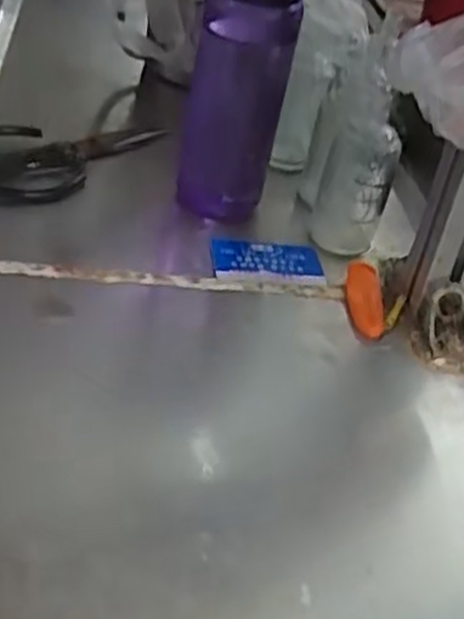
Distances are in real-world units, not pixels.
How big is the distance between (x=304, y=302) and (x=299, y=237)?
96mm

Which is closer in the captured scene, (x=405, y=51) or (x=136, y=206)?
(x=405, y=51)

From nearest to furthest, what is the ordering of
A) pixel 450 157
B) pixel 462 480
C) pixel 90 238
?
pixel 450 157 → pixel 462 480 → pixel 90 238

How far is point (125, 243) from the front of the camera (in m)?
0.638

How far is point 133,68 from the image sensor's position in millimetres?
840

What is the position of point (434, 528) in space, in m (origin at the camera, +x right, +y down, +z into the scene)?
(0.153, 0.166, 0.606)

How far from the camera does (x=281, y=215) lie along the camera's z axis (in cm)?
68.3

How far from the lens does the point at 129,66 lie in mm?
841

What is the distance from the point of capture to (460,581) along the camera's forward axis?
0.607m

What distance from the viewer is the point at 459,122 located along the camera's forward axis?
420 mm

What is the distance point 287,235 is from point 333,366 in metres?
0.160

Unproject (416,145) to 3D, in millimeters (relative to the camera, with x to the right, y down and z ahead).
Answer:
(202, -180, 895)

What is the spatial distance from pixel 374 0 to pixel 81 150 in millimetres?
580

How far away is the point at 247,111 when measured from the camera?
0.603m

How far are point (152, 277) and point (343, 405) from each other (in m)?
0.165

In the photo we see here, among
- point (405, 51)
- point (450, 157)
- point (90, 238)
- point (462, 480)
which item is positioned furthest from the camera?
point (90, 238)

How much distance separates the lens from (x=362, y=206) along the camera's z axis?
0.624 m

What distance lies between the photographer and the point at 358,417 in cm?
57.9

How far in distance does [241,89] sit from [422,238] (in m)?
0.172

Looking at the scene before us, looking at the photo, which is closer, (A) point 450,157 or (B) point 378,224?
(A) point 450,157

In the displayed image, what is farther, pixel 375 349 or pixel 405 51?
pixel 375 349

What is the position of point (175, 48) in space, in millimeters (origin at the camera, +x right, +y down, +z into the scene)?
(-53, -243, 756)

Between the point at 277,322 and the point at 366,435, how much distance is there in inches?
4.26
